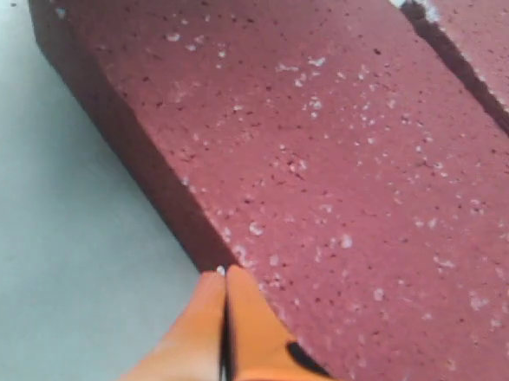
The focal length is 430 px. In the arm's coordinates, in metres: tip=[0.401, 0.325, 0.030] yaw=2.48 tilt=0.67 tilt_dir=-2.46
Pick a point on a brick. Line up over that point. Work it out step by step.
Brick: at (302, 138)
Where the gripper would land: (227, 303)
Gap right in the image ≈ 0.026 m
Gap up in the image ≈ 0.054 m
Image right, in the arm's axes = (cos(yaw), sin(yaw)) = (cos(2.48), sin(2.48)) = (-0.789, 0.614)
Image up, in the arm's axes = (-sin(yaw), cos(yaw)) = (-0.614, -0.789)
Move = gap right × image right + gap up × image up = 0.026 × (-0.789, 0.614) + 0.054 × (-0.614, -0.789) = (-0.054, -0.027) m
Target = tip + move = (0.401, 0.325) + (-0.054, -0.027) = (0.347, 0.298) m
Length of the move = √((-0.054)² + (-0.027)²) = 0.060 m
Lined up already (within 0.02 m)? 0.060 ≥ 0.02, so no
